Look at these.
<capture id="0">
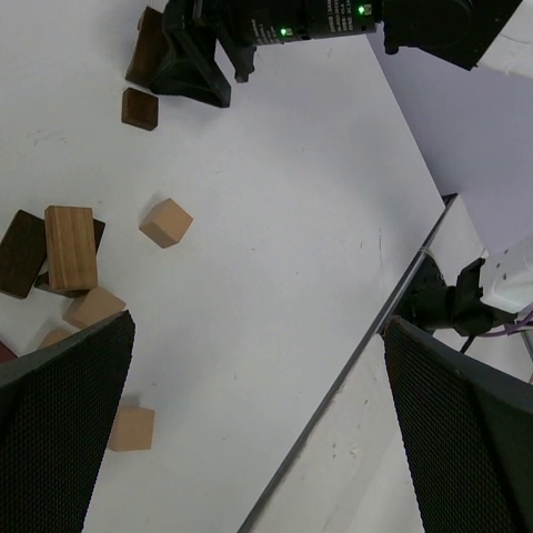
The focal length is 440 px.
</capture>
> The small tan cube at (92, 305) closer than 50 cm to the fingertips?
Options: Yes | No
Yes
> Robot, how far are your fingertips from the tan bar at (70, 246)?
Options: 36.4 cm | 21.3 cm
21.3 cm
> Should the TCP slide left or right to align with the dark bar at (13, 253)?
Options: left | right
left
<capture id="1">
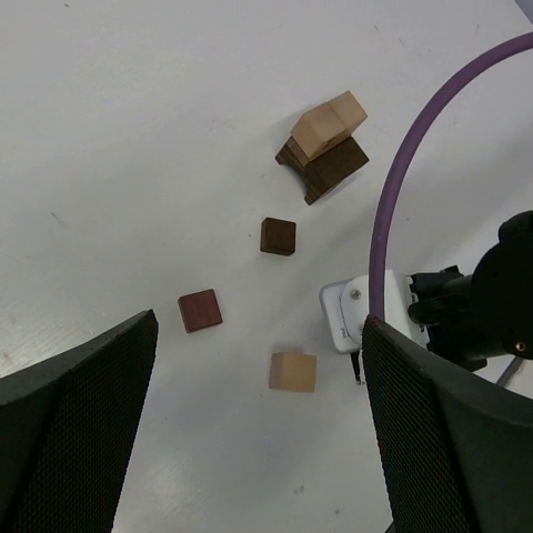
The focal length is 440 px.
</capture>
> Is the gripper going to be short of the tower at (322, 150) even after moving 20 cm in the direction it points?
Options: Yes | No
Yes
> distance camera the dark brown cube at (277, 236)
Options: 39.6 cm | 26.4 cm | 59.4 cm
39.6 cm
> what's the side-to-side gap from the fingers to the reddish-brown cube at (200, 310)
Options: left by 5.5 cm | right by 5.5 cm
left by 5.5 cm
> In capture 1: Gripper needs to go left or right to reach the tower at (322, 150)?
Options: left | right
right
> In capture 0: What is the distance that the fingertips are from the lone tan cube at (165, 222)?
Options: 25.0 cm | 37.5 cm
25.0 cm
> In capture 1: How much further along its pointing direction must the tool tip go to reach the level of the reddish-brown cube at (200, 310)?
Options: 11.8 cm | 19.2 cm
11.8 cm
